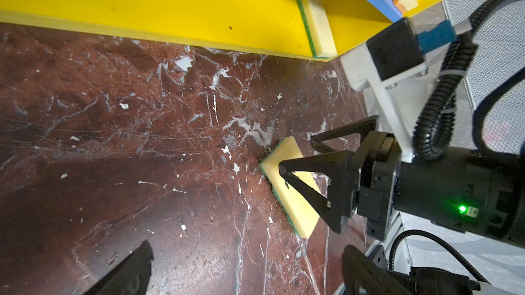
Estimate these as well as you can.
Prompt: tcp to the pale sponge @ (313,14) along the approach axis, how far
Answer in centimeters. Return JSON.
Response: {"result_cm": 37.1}

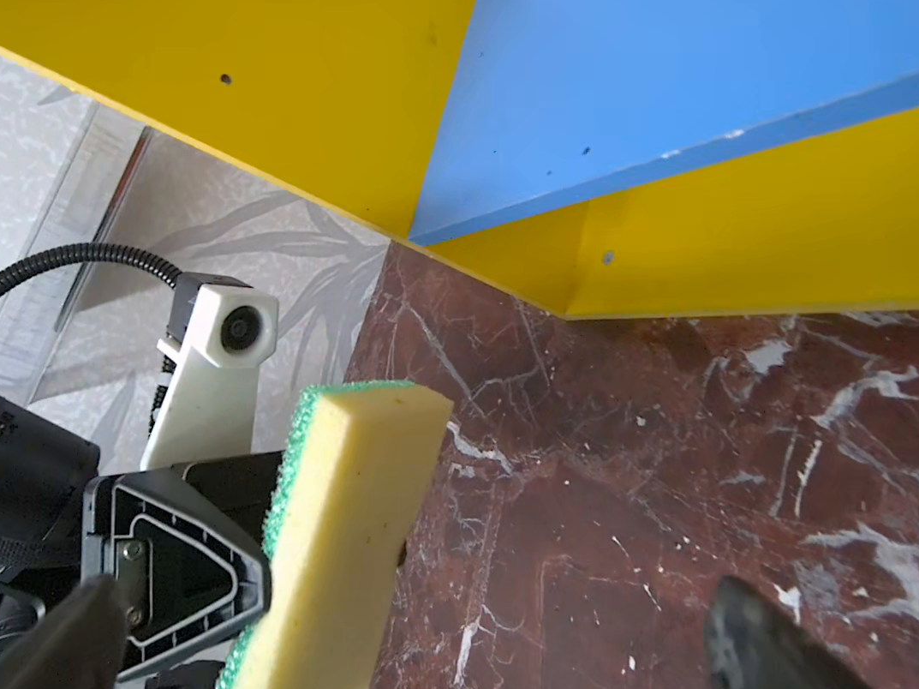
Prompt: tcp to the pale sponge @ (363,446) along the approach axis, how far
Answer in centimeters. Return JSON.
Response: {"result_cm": 6.7}

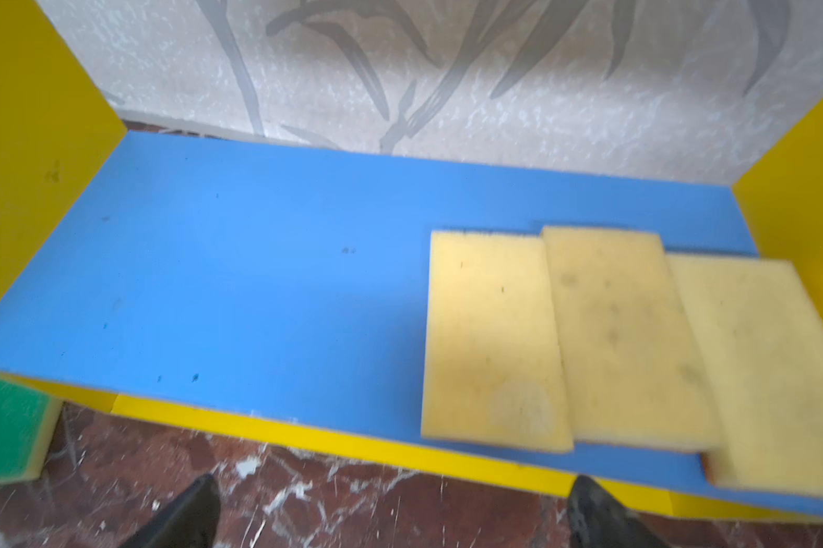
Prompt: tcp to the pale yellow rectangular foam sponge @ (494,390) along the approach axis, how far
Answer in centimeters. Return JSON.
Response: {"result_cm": 7.5}

